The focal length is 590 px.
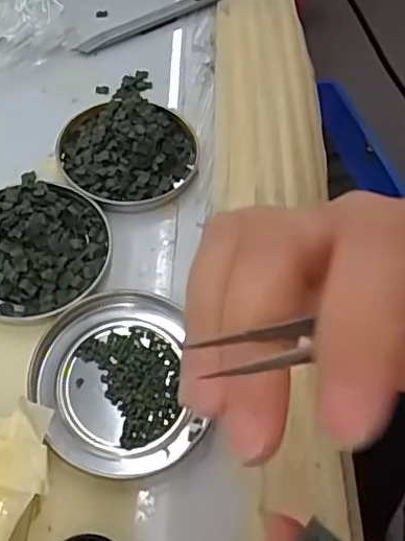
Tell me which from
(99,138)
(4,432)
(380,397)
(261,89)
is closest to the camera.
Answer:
(380,397)

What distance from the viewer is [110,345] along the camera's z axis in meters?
0.273

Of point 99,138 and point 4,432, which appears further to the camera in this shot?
point 99,138

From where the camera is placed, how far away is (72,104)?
352 millimetres

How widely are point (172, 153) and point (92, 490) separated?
176 mm

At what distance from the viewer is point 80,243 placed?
0.289 meters

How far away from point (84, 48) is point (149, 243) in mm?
164

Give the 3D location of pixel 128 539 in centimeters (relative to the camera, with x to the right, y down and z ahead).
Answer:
(-2.8, 9.9, 23.5)

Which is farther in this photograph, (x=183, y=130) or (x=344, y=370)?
(x=183, y=130)

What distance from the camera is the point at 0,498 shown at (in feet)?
0.685

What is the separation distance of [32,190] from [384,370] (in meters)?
0.218

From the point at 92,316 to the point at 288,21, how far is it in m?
0.275

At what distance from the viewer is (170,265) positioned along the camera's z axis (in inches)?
11.80

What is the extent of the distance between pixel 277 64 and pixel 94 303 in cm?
21.1

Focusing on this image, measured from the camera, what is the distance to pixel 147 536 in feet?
0.748

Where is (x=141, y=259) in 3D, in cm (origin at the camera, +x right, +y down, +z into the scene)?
(-3.1, -0.6, 29.8)

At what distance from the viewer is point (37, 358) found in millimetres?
263

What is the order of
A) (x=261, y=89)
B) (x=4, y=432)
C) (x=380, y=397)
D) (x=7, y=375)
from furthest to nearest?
(x=261, y=89), (x=7, y=375), (x=4, y=432), (x=380, y=397)

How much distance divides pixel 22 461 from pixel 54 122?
0.206 meters

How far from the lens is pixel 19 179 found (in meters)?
0.316

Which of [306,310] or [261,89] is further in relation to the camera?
[261,89]

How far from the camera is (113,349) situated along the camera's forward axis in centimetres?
27.2

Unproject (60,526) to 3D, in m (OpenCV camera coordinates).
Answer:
(-0.055, 0.096, 0.237)
